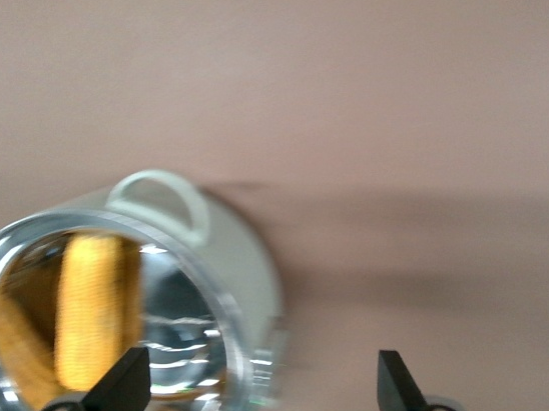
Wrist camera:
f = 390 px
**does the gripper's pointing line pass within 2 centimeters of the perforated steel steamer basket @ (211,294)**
No

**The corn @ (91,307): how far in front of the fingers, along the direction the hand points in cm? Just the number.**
15.5

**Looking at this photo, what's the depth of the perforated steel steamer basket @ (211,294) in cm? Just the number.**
27.5

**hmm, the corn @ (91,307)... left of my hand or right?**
left

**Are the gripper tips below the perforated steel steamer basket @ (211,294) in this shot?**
Yes

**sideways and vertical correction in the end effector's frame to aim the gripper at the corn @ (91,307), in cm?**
left 15.5 / down 3.2

